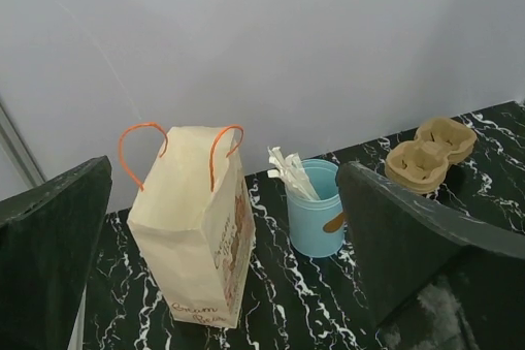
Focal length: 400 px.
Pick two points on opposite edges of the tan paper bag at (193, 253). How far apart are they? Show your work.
Physical size: about 33.1 cm
Edge pixels: (179, 127), (202, 323)
Size in pixels = sqrt((202 - 179)^2 + (323 - 127)^2) = 197 px
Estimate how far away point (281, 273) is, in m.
0.74
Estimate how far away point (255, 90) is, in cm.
82.9
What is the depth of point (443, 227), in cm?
8.4
